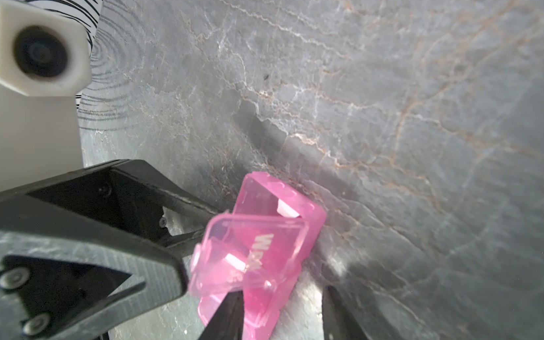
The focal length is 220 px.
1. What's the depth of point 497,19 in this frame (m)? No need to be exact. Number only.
0.07
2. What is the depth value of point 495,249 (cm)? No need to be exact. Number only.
7
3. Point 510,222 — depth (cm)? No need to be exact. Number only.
6
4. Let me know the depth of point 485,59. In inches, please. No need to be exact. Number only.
3
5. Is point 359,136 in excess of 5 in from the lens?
No.
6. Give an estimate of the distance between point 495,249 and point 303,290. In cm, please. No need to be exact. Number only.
8
